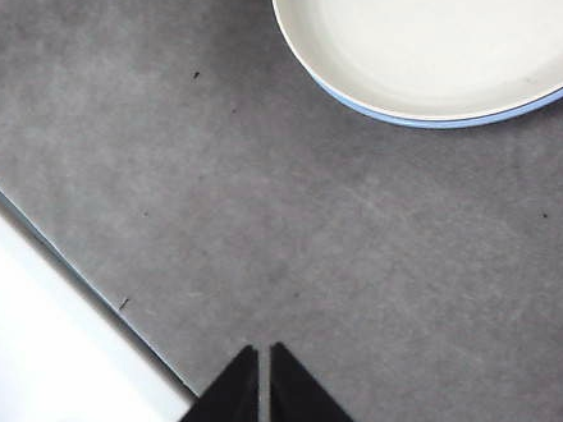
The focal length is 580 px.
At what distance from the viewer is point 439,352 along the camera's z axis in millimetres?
285

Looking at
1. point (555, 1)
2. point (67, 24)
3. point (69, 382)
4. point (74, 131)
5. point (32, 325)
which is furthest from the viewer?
point (67, 24)

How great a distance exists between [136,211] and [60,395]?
12.2cm

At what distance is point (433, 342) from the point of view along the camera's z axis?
28.7 cm

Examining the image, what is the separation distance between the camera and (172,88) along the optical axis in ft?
1.278

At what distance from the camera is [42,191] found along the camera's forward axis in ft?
1.329

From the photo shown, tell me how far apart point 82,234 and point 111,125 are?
0.257ft

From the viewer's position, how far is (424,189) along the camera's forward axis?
0.310 meters

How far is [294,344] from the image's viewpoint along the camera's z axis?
311 millimetres

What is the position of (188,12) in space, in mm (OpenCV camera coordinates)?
(-64, -138, 403)

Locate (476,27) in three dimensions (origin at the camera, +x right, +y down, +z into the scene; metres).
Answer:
(0.105, -0.099, 0.319)

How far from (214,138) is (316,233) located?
9.6 centimetres

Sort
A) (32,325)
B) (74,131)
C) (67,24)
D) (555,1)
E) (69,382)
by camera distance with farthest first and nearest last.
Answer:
(67,24), (74,131), (32,325), (69,382), (555,1)

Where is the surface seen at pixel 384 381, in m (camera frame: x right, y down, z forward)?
(0.052, 0.086, 0.290)

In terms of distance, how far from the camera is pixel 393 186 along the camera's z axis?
31.7cm

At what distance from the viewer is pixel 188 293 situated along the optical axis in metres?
0.342

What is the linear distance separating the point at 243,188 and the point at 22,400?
19.2cm

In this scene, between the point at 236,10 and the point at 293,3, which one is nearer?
the point at 293,3

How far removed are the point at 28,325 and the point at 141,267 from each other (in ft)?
0.279

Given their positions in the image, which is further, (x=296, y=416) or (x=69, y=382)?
(x=69, y=382)

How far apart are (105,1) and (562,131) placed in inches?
12.87

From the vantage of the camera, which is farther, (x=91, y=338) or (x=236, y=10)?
(x=236, y=10)

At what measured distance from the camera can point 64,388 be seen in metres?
0.345
